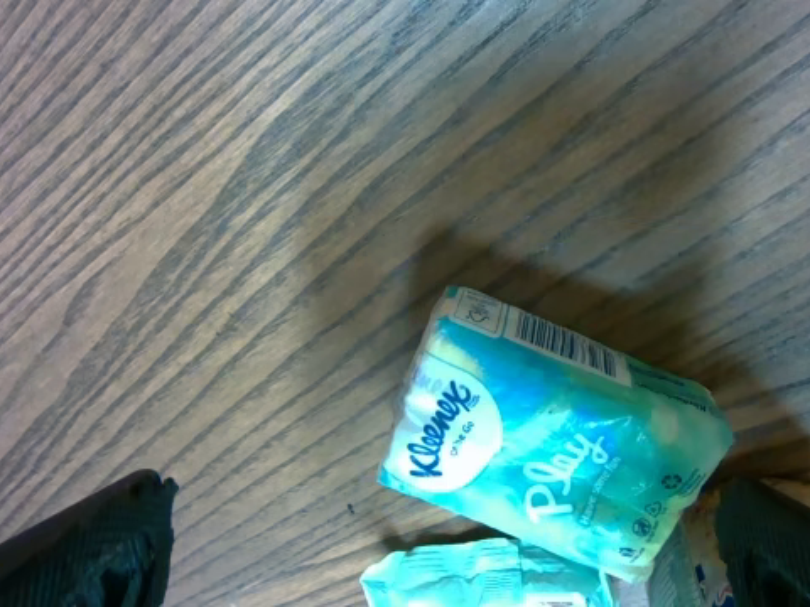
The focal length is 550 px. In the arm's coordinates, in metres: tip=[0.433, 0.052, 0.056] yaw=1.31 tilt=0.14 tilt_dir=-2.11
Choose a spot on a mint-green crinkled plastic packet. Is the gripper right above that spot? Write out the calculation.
Mint-green crinkled plastic packet: pixel (557, 440)
Spot straight below the gripper: (477, 396)
Gap right in the picture ≈ 0.019 m
Gap up in the picture ≈ -0.010 m
Picture right, in the arm's axes = (cos(yaw), sin(yaw)) = (cos(1.31), sin(1.31)) = (0.258, 0.966)
Picture up, in the arm's axes = (-sin(yaw), cos(yaw)) = (-0.966, 0.258)
Move = gap right × picture right + gap up × picture up = 0.019 × (0.258, 0.966) + (-0.010) × (-0.966, 0.258) = (0.015, 0.016) m
New position = tip + move = (0.433, 0.052) + (0.015, 0.016) = (0.448, 0.068) m
Length of the move = √(0.015² + 0.016²) = 0.022 m
Lined up (within 0.02 m)? 0.022 ≥ 0.02, so no
